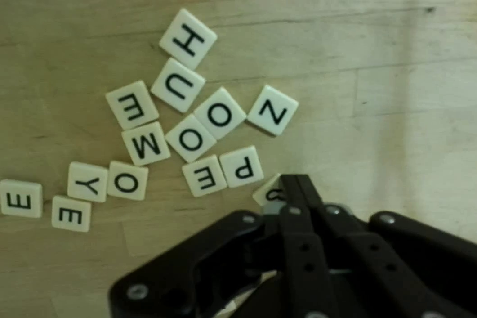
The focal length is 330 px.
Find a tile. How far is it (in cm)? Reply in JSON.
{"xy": [177, 86], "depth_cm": 14.9}
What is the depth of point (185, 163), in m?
0.168
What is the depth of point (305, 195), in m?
0.143
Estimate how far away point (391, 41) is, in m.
0.150
